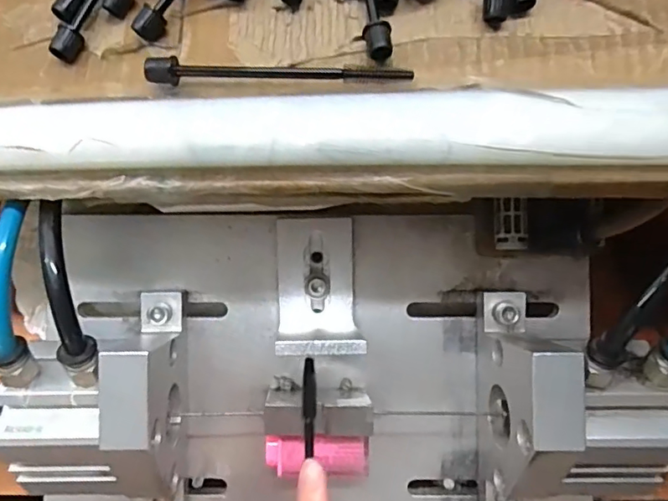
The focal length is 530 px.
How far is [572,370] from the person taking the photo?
0.211 metres

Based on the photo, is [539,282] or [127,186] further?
[539,282]

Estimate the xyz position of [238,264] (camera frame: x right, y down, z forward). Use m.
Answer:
(-0.049, 0.007, 0.271)

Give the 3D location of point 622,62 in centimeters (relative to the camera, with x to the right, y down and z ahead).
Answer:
(10.8, -7.1, 20.8)

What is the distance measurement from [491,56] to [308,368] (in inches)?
5.73

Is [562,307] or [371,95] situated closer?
[371,95]

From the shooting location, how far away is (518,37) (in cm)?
21.2

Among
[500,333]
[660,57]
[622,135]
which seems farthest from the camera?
[500,333]

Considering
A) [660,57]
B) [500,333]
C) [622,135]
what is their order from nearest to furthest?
1. [622,135]
2. [660,57]
3. [500,333]

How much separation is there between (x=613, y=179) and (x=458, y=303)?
0.103 m

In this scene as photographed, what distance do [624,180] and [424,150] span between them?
73 millimetres

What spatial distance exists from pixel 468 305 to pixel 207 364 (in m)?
0.136

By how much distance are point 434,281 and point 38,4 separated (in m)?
0.222

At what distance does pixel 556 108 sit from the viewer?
187 mm

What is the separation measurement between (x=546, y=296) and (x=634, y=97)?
11.7 centimetres

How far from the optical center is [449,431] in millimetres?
274

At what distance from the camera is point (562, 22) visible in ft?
0.701

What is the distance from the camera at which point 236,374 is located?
0.883 ft

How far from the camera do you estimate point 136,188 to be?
196mm

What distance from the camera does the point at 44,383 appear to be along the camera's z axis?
0.699 feet

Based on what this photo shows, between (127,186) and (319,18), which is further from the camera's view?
(319,18)

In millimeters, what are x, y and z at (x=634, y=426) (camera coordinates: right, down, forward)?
(119, 70, 221)

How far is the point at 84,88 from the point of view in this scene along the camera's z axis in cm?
20.8
